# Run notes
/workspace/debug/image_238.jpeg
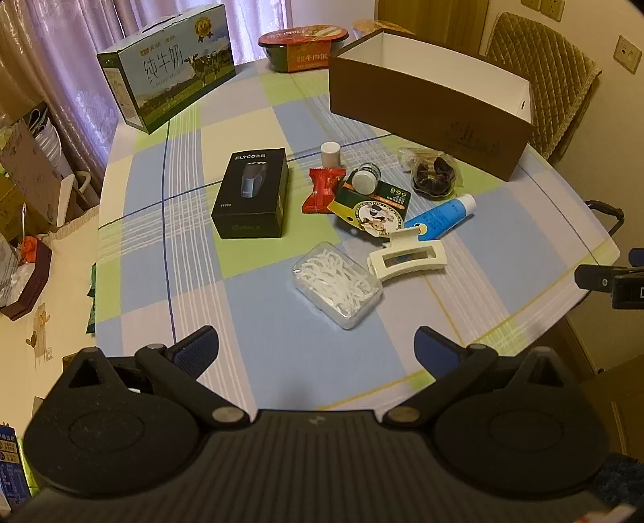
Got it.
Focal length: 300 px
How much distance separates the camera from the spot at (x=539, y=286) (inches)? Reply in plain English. The spot at (x=539, y=286) sits about 12 inches away.
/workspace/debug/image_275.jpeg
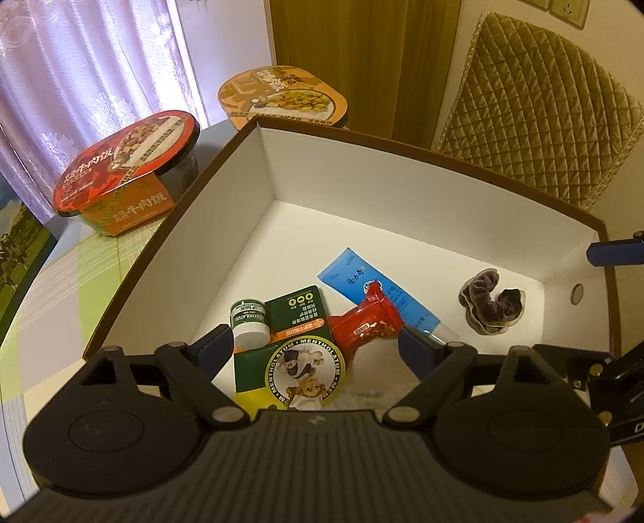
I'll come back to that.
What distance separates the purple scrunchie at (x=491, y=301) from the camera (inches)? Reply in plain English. Estimated at 9 inches.
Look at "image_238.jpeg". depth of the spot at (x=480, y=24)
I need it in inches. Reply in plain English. It's 29 inches away.
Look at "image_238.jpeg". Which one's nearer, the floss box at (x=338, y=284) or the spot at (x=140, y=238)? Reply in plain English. Going with the floss box at (x=338, y=284).
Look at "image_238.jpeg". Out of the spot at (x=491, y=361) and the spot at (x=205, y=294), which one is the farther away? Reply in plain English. The spot at (x=205, y=294) is the farther one.
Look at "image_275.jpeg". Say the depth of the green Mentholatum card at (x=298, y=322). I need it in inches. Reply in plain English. Around 10 inches.
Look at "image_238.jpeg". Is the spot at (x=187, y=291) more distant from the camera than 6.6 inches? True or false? true
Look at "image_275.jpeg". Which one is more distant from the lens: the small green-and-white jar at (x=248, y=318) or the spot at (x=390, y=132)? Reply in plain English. The spot at (x=390, y=132), I'd say.
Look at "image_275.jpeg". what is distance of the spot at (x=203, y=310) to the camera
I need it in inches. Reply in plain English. I'd say 11 inches.
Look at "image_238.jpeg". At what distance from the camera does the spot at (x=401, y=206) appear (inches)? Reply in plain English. The spot at (x=401, y=206) sits about 15 inches away.
